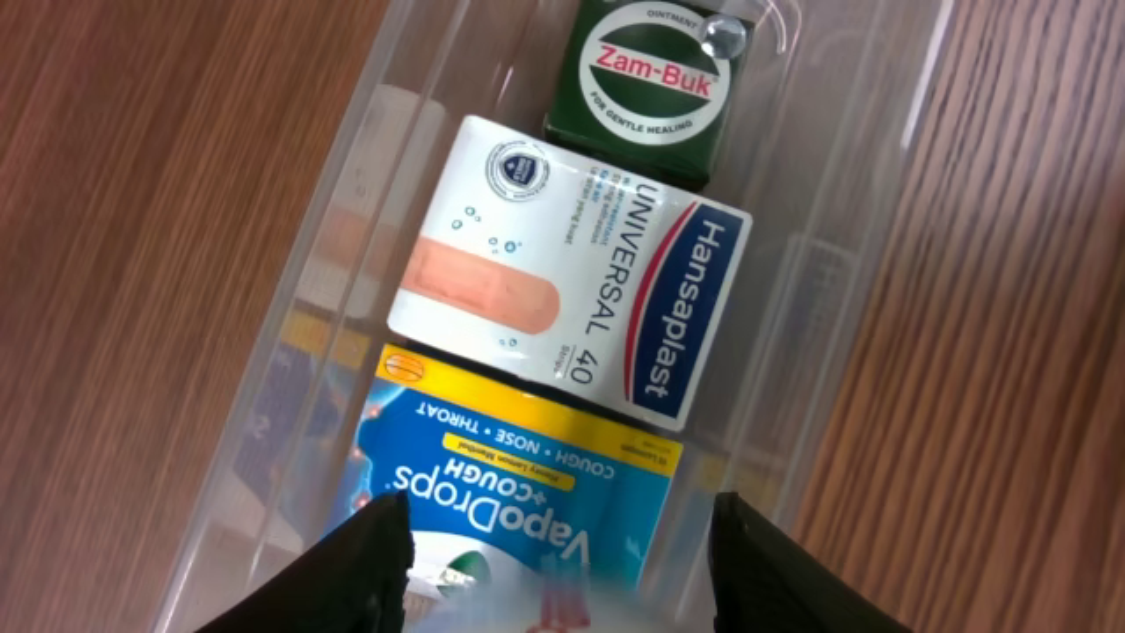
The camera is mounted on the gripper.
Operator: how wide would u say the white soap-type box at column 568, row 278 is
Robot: Roughly 105 millimeters.
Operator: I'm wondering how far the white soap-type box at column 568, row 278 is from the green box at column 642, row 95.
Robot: Roughly 74 millimeters.
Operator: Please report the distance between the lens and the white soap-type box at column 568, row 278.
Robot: Roughly 193 millimeters.
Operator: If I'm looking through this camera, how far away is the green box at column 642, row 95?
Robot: Roughly 207 millimeters.
